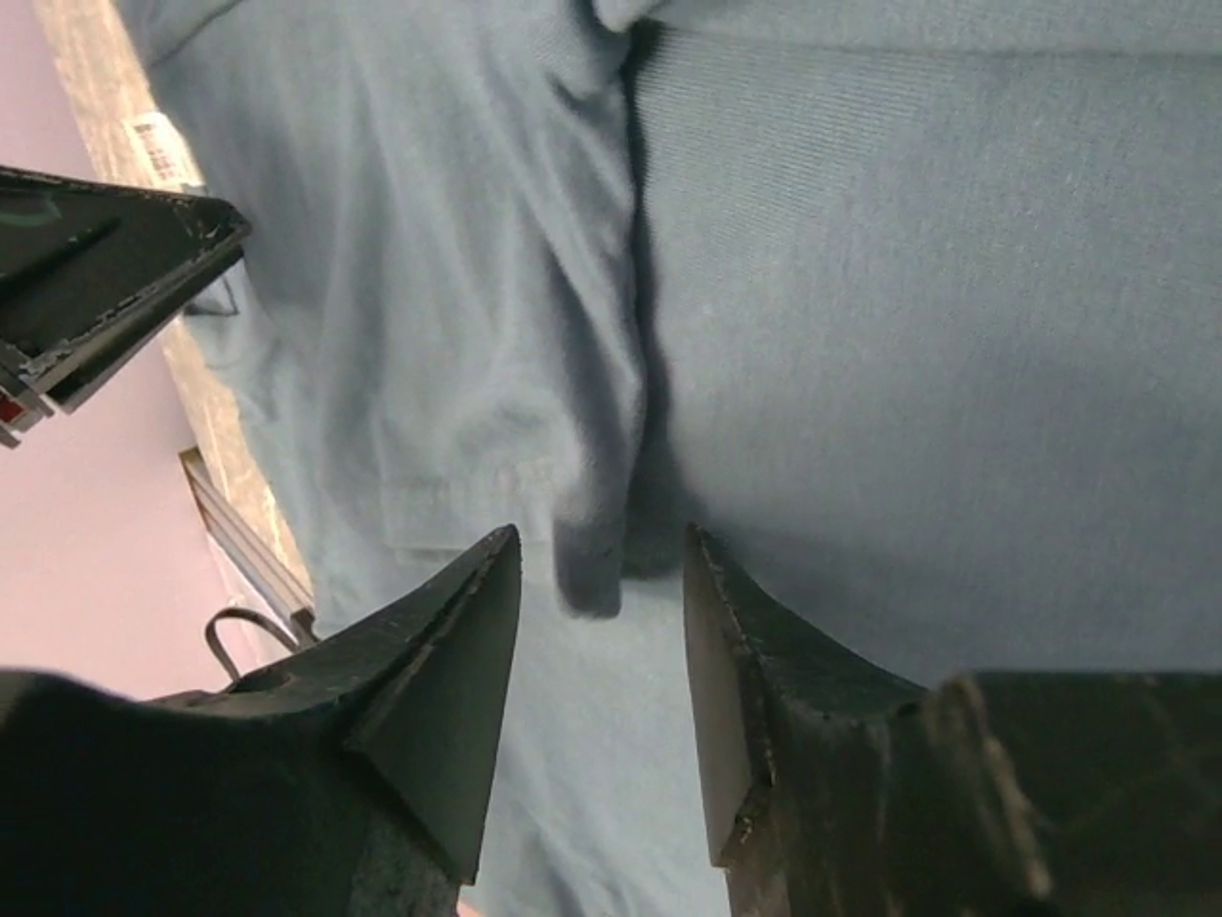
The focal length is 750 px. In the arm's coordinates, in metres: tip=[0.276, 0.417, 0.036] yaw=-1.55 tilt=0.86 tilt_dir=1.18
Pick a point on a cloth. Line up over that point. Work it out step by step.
Cloth: pixel (842, 285)
Going straight down, the gripper lands at: (599, 547)
Error right in the image ~ 0.035 m
Error up in the image ~ 0.059 m
Image right, in the arm's axes = (cos(yaw), sin(yaw)) = (cos(-1.55), sin(-1.55)) = (0.021, -1.000)
Image up, in the arm's axes = (-sin(yaw), cos(yaw)) = (1.000, 0.021)
Move = error right * image right + error up * image up = 0.035 * (0.021, -1.000) + 0.059 * (1.000, 0.021) = (0.060, -0.034) m
New position = tip + move = (0.276, 0.417) + (0.060, -0.034) = (0.336, 0.383) m
Distance to move = sqrt(0.060**2 + (-0.034)**2) = 0.069 m
Lined up before moving (within 0.02 m)? 0.069 >= 0.02, so no
